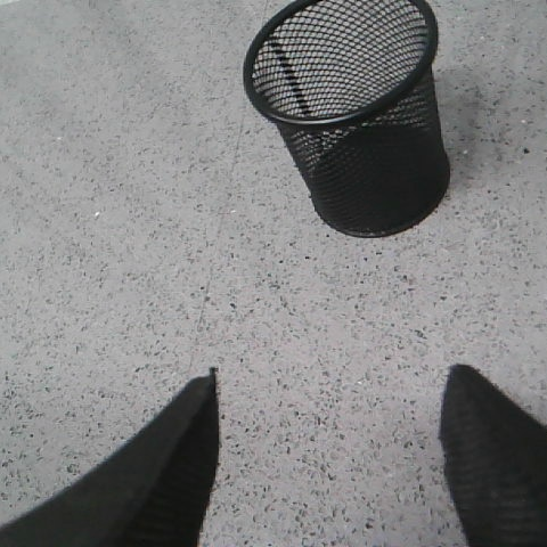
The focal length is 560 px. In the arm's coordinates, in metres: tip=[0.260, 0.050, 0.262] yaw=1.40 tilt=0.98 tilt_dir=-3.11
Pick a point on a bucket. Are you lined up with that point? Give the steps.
Bucket: pixel (356, 127)
Spot straight below the gripper: (437, 520)
Gap right in the picture ≈ -0.002 m
Gap up in the picture ≈ 0.140 m
Picture right, in the arm's axes = (cos(yaw), sin(yaw)) = (cos(1.40), sin(1.40)) = (0.170, 0.985)
Picture up, in the arm's axes = (-sin(yaw), cos(yaw)) = (-0.985, 0.170)
Move = gap right × picture right + gap up × picture up = -0.002 × (0.170, 0.985) + 0.140 × (-0.985, 0.170) = (-0.138, 0.022) m
New position = tip + move = (0.260, 0.050) + (-0.138, 0.022) = (0.122, 0.072) m
Length of the move = √((-0.138)² + 0.022²) = 0.140 m
Lined up (within 0.02 m)? 0.140 ≥ 0.02, so no
